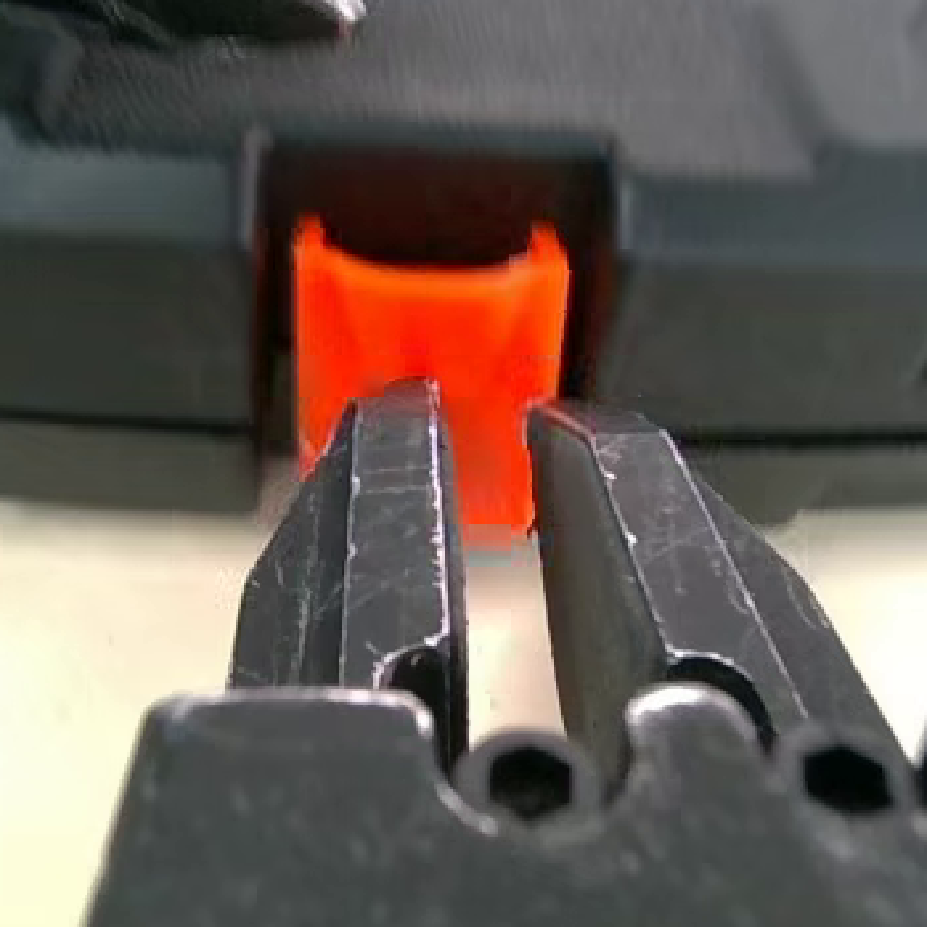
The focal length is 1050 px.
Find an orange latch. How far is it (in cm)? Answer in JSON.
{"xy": [483, 329], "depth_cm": 10.5}
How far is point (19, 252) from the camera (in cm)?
10.5
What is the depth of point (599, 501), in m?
0.08
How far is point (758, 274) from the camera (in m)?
0.11
